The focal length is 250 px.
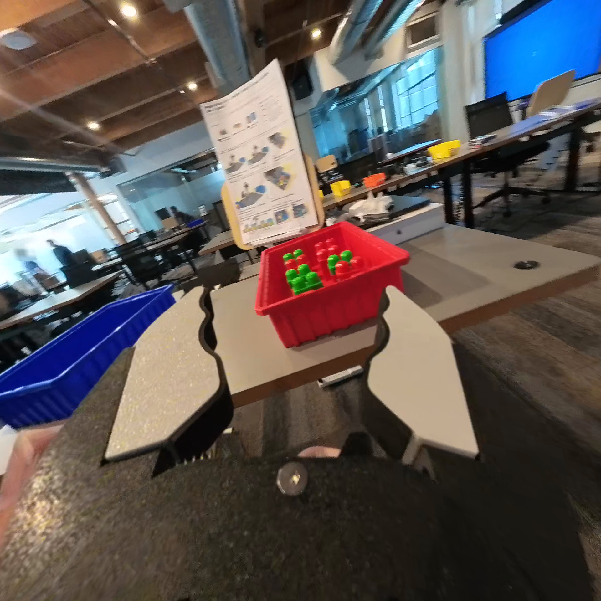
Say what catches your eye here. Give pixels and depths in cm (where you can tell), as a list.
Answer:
- red bin (328, 309): 44.4 cm
- blue screen (536, 48): 326.3 cm
- grey table (471, 260): 53.0 cm
- instruction sheet (260, 156): 78.4 cm
- blue bin (78, 357)

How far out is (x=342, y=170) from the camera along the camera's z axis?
2891 millimetres

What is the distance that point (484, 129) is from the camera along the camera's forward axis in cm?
263.7

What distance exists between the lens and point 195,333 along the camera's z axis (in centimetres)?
9.2

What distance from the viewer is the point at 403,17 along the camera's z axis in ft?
14.398

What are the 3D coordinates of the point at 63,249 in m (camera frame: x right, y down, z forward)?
(-3.954, -0.844, 4.211)

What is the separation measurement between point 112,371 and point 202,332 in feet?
0.093

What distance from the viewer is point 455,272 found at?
0.512 metres

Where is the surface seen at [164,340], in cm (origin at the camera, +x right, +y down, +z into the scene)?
(-4.8, 1.4, 8.8)

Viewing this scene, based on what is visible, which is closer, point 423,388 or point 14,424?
point 423,388

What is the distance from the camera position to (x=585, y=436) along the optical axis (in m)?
0.864

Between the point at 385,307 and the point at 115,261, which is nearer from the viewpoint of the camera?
the point at 385,307

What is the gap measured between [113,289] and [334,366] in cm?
565.1

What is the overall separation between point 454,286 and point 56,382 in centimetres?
75.2

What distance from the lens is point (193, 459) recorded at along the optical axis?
0.223ft

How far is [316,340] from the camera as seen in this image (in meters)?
0.468

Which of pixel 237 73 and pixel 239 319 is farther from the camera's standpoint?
pixel 237 73

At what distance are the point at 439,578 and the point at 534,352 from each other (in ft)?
5.228
